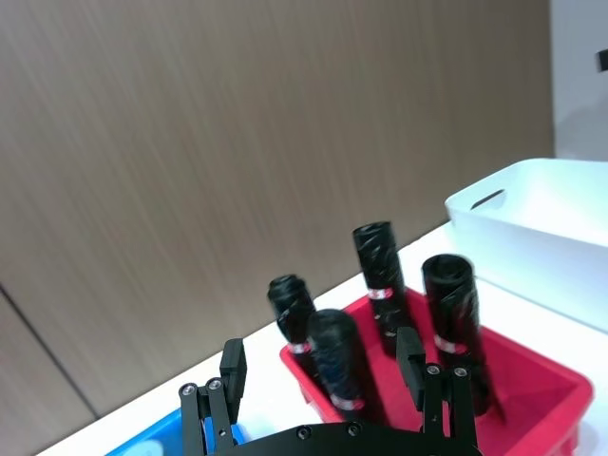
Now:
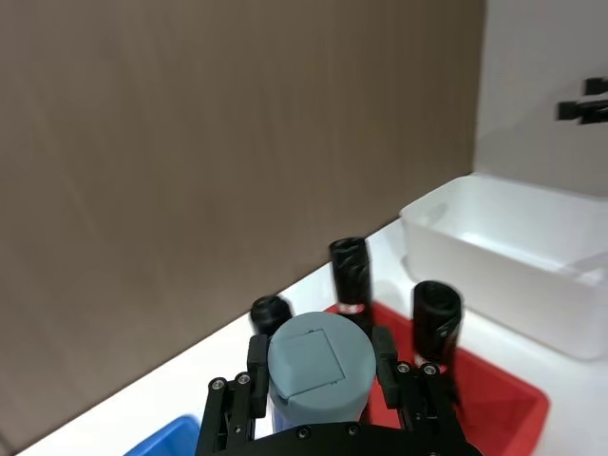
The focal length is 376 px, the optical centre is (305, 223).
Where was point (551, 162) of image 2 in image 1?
out of view
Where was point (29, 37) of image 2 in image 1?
[95, 71]
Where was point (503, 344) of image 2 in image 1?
[567, 337]
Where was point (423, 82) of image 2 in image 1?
[475, 68]
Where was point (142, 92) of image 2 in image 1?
[184, 105]
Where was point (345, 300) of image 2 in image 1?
[372, 285]
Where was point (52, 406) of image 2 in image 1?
[126, 380]
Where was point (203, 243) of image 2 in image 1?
[249, 239]
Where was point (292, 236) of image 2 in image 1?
[339, 232]
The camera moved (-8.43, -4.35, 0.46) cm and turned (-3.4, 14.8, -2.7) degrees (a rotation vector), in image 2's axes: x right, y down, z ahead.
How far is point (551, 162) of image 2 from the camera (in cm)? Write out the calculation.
In image 1: out of view, so can't triangulate
Estimated depth ~ 79.9 cm
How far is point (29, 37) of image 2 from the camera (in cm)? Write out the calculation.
In image 1: (95, 71)
Lens distortion: small
Without the rotation = (95, 71) rotated by (3.4, -14.8, 2.7) degrees = (-57, -7)
Disparity in x = -57 - 29 = -86 px
Pixels from centre = -57 - 305 = -362 px
Depth = (focal length * move right - pixels from centre * move ahead) / disparity = (376 * (-8.43) - (-362) * 0.46) / (-86) = (-3169.68 - (-166.52)) / (-86) = -3003.16 / (-86) = 34.9 cm
